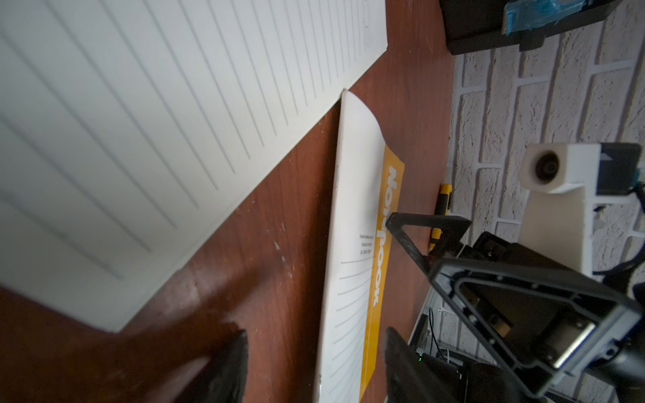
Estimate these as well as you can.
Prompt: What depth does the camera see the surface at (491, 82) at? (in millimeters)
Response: 445 mm

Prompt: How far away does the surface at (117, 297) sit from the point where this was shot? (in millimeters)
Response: 61 mm

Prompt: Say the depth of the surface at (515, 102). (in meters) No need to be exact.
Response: 0.43 m

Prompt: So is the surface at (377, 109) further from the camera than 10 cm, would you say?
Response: yes

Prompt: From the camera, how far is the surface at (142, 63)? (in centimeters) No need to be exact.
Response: 6 cm

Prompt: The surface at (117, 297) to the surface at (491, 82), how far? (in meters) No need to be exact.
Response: 0.61 m

